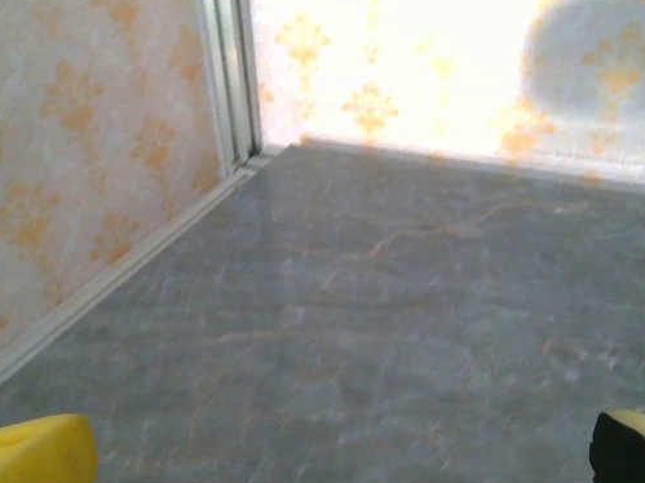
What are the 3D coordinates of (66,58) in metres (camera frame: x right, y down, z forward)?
(-0.183, -0.131, 0.366)

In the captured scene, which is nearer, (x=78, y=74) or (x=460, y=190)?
(x=78, y=74)

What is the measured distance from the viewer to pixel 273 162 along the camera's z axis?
19.70 inches

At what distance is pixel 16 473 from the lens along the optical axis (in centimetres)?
7.6

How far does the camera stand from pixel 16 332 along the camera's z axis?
1.195 feet

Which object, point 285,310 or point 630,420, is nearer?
point 630,420

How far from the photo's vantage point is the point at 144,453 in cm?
22.9

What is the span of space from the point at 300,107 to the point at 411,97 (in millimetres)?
121

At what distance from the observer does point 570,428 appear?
23.2 centimetres

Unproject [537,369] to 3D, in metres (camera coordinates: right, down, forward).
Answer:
(0.113, 0.068, 0.263)

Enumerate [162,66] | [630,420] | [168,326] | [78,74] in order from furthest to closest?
[162,66]
[78,74]
[168,326]
[630,420]

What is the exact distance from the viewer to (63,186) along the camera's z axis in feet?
1.257

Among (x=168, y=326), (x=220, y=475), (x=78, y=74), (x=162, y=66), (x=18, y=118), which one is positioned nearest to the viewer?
(x=220, y=475)

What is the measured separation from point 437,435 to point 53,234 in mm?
310

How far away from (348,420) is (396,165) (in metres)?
0.295

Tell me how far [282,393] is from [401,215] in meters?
0.197

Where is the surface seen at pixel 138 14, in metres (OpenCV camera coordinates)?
(-0.151, -0.186, 0.421)

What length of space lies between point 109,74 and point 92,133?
49 millimetres

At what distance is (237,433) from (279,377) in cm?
3.8

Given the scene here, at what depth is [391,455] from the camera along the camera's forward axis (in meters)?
0.224

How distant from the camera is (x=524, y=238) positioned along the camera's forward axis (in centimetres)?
37.0

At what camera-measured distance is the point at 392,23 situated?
18.31 inches

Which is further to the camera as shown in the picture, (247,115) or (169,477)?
(247,115)
